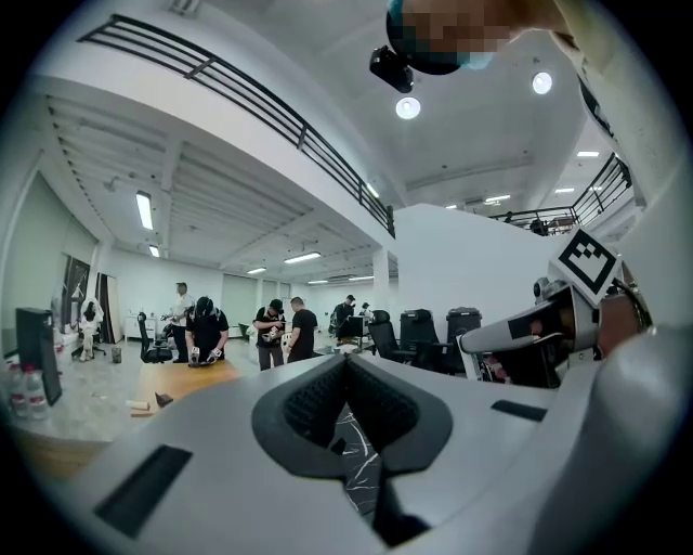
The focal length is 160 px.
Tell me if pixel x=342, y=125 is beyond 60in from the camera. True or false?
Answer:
true
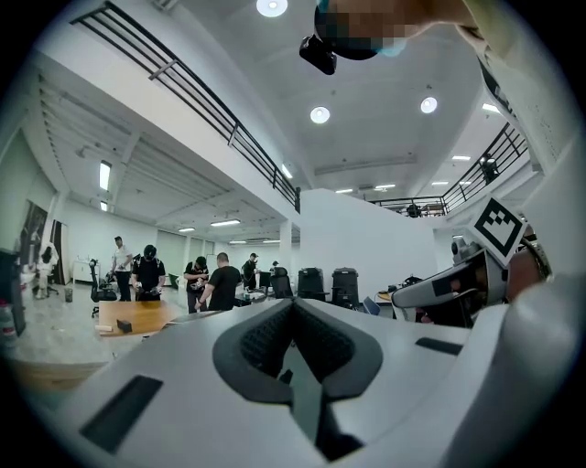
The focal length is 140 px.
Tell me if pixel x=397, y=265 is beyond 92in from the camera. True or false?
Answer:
true
